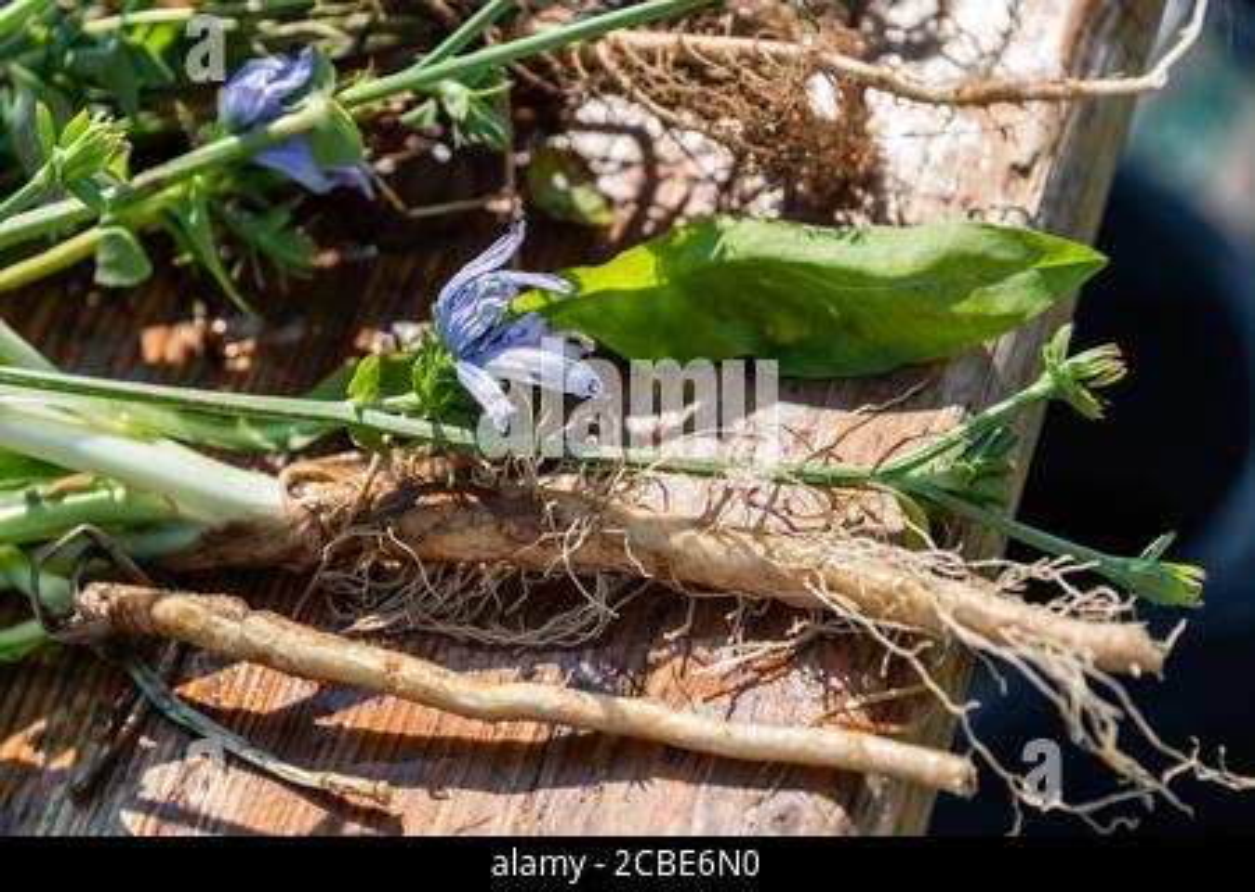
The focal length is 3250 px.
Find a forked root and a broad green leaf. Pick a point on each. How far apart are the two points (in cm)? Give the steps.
Forked root: at (687, 558), depth ≈ 63.1 cm
Broad green leaf: at (815, 291), depth ≈ 65.6 cm
Difference in the image plane ≈ 5.9 cm
Depth difference = 65.6 − 63.1 = 2.5 cm
Distance = √(difference in the image plane² + depth difference²) = √(5.9² + 2.5²) = 6.4 cm
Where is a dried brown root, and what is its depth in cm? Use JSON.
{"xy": [497, 701], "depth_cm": 61.7}
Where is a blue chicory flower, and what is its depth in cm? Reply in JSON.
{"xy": [506, 333], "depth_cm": 62.8}
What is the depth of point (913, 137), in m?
0.710
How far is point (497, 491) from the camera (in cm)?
64.4
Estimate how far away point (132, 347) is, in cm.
72.6
